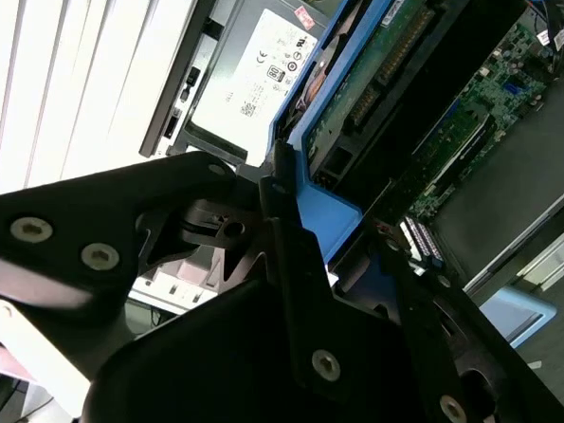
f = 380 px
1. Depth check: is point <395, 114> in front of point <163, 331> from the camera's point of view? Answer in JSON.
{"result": false}
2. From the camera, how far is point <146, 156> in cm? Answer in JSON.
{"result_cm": 29.7}
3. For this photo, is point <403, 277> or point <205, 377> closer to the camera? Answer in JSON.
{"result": "point <205, 377>"}
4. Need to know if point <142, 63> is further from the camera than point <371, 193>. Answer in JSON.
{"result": true}
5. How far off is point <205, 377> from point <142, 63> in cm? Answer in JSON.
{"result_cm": 43.3}
